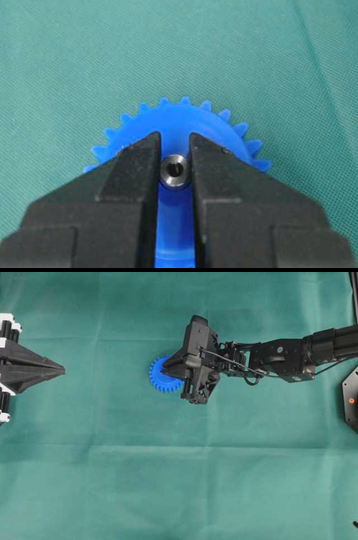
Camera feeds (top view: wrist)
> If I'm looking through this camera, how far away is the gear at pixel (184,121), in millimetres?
I'd estimate 174 millimeters.
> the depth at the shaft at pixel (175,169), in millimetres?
That's 154 millimeters.
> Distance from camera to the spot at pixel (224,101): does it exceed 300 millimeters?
no
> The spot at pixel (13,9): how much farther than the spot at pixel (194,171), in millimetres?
The spot at pixel (13,9) is farther by 127 millimeters.
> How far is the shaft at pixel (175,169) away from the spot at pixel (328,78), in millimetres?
It comes to 116 millimeters.
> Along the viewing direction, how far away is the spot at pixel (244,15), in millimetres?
That's 246 millimeters.
